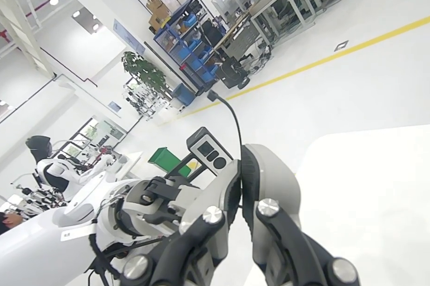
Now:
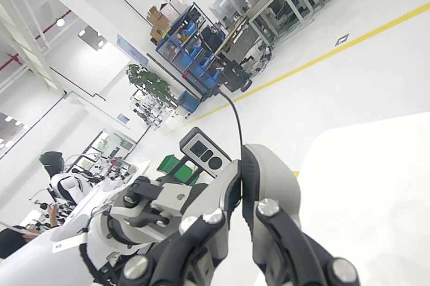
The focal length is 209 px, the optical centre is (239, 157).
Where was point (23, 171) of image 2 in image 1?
[5, 154]
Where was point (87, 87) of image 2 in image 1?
[78, 71]
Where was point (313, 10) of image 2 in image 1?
[315, 14]
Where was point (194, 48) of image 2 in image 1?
[193, 40]
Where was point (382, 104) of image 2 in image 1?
[375, 112]
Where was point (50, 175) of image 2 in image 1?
[37, 160]
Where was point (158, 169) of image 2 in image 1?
[150, 161]
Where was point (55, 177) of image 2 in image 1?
[41, 162]
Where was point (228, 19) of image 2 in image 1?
[229, 14]
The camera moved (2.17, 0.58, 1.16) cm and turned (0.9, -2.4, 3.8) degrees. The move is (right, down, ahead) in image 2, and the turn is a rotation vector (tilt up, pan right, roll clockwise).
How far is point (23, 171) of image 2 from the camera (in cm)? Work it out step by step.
Match in image 1: (5, 154)
Lens distortion: small
Without the rotation = (5, 154) rotated by (-0.9, 2.4, -3.8) degrees = (24, 172)
Parallax in x = 24 - 23 = 1 px, too small to triangulate
Estimated depth ≈ 537.3 cm
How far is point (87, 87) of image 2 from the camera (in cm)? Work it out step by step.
Match in image 1: (78, 71)
Lens distortion: small
Without the rotation = (78, 71) rotated by (-0.9, 2.4, -3.8) degrees = (87, 88)
Parallax in y = 88 - 87 = 1 px, too small to triangulate
Estimated depth ≈ 603.1 cm
